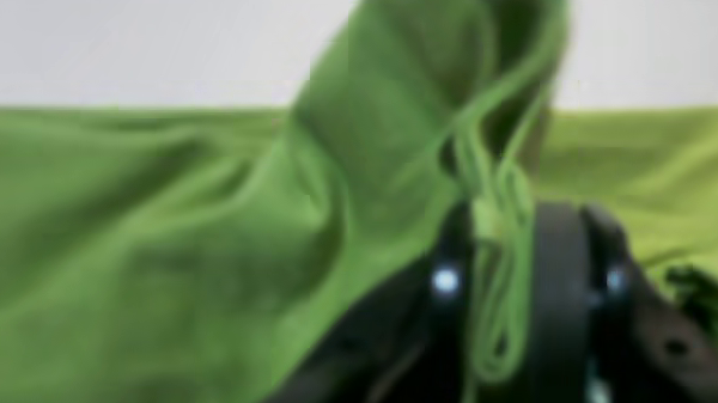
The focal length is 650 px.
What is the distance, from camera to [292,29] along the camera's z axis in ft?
0.769

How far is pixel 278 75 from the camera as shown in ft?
0.739

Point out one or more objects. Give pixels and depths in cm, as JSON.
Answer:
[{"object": "shirt", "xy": [73, 306], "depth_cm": 17.7}]

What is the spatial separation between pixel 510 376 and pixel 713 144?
9.79 inches

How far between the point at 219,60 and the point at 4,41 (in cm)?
5.3

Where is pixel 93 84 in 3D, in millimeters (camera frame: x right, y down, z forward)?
(-69, -31, 204)

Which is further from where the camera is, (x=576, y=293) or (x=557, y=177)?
(x=557, y=177)

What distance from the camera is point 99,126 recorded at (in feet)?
0.656

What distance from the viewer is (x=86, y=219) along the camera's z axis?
0.184 m

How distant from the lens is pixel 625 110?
10.82 inches

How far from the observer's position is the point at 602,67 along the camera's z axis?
0.282 metres

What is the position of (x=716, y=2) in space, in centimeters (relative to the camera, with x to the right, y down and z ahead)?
(19.5, -11.1, 33.9)

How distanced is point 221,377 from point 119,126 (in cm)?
7.8

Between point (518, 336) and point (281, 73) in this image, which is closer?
point (518, 336)

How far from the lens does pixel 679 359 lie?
0.249 ft

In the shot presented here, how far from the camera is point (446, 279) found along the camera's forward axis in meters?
0.098

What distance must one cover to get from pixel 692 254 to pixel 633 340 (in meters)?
0.197
